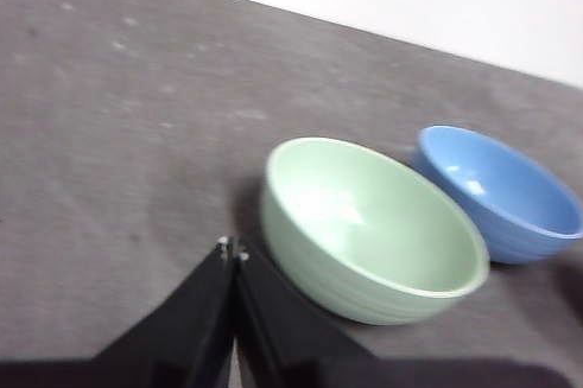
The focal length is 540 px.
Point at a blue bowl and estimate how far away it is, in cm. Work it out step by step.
Position in the image: (505, 191)
Opposite edges: (448, 126), (555, 253)
Size in pixels = sqrt((555 - 448)^2 + (253 - 126)^2) = 166 px
Actual size ≈ 13.7 cm
Distance from the camera = focal length * actual size / size in pixels = 540 * 13.7 / 166 = 44.6 cm
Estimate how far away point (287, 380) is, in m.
0.070
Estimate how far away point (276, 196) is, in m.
0.292
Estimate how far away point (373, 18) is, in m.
0.890
